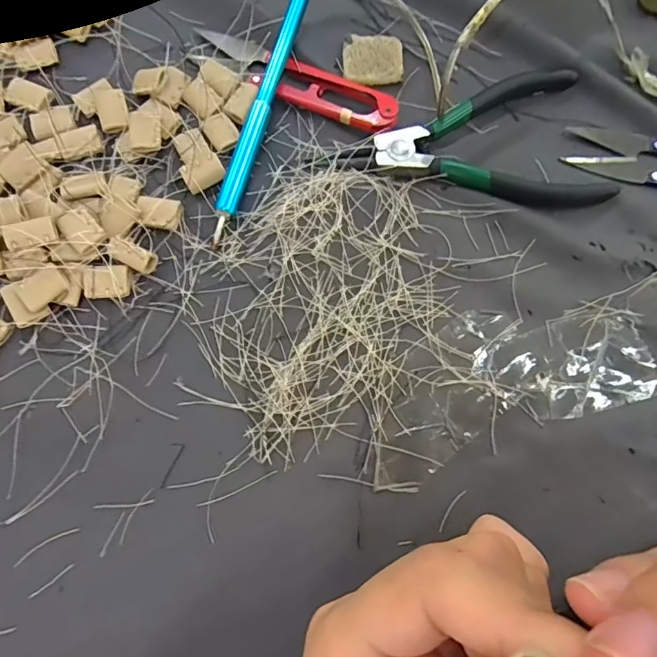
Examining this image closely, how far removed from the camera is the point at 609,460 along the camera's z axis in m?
0.204

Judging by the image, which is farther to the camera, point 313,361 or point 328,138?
point 328,138

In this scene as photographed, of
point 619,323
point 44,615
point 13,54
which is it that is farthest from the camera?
point 13,54

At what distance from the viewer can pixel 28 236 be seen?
8.02 inches

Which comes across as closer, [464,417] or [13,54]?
[464,417]

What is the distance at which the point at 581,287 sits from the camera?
22.3cm

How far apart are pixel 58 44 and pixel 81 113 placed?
4.9 centimetres

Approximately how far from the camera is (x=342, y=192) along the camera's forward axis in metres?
0.235

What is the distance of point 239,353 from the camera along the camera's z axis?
0.212 meters

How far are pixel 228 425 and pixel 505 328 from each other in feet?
0.432

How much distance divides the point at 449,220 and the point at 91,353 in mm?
176

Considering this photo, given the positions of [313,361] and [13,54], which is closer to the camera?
[313,361]

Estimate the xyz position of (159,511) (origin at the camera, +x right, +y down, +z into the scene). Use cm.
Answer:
(-6.9, 7.5, 19.5)

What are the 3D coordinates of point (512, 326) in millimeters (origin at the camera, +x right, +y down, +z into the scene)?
(84, -1, 218)

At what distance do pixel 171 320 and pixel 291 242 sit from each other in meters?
0.066

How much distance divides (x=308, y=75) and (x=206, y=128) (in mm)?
61

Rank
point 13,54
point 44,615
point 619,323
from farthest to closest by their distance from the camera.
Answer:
point 13,54 → point 619,323 → point 44,615

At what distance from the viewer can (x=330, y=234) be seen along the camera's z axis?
229mm

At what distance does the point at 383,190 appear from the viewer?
235 mm

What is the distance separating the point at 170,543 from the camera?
0.632 feet

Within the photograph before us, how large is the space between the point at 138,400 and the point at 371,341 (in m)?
0.105

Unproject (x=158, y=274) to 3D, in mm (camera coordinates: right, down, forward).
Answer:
(-79, -25, 222)

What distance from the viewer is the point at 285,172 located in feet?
0.777
